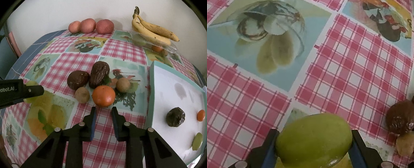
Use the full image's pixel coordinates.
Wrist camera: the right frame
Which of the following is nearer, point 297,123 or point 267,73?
point 297,123

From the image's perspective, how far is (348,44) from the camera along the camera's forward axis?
181mm

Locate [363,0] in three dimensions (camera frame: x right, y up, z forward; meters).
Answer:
(0.076, 0.122, 0.213)

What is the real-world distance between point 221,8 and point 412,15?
30.6 centimetres

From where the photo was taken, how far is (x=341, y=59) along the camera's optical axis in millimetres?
172

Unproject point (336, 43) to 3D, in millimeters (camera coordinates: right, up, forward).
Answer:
(28, 45, 178)

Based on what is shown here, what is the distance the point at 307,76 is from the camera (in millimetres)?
157

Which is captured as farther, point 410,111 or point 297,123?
point 410,111

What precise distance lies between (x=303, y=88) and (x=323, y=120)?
58 mm

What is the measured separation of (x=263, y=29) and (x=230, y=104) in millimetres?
83

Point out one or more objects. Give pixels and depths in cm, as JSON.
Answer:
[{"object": "green mango", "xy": [313, 146], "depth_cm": 9.0}]

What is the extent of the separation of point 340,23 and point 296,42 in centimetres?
6.1

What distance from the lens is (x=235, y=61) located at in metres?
0.144

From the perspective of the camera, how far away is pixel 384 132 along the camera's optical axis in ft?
0.520

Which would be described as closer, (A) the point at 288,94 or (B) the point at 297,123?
(B) the point at 297,123

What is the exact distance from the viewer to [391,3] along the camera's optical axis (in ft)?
0.775

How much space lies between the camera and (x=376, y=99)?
168mm

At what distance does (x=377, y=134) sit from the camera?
155mm
